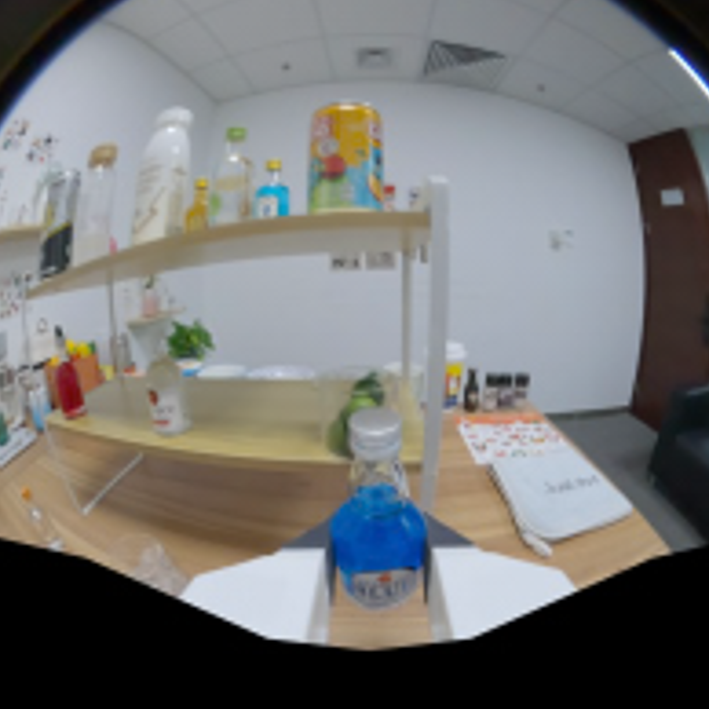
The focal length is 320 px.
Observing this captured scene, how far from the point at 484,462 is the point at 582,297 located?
2.145 m

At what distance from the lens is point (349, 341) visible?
2096 mm

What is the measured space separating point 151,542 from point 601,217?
2.891 meters

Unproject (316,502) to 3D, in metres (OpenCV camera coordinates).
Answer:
(-0.054, 0.201, 0.400)

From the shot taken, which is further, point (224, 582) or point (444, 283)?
point (444, 283)

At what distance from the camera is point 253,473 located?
1.532 feet

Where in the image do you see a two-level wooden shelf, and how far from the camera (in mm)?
[253, 235], 189 mm

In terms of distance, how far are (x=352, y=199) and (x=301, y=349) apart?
197.1 centimetres

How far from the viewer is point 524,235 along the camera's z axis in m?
1.848

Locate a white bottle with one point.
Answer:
(166,169)

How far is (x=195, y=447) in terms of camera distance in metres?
0.237

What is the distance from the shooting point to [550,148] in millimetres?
1662

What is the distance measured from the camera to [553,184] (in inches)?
68.25

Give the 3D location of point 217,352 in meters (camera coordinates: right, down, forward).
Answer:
(-0.995, -0.018, 2.173)

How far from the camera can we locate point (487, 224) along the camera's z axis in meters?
1.855

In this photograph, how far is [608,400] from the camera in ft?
6.786

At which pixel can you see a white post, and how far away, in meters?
[436, 338], 0.191 meters

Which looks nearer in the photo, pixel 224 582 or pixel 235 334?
pixel 224 582

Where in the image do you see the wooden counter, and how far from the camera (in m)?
(235, 495), 0.409 m

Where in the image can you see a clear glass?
[158,571]

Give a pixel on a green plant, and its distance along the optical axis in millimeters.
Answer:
(188, 341), 1405 millimeters

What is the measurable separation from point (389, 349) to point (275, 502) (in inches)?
68.56

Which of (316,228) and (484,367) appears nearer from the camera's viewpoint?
(316,228)
